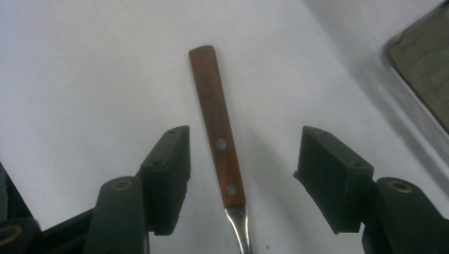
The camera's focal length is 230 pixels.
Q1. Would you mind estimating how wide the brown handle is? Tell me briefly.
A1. Something like 1.4cm.

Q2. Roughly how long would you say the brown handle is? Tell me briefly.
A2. Roughly 9.9cm at its longest.

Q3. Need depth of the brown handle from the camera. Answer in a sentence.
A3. It's about 14.4cm away.

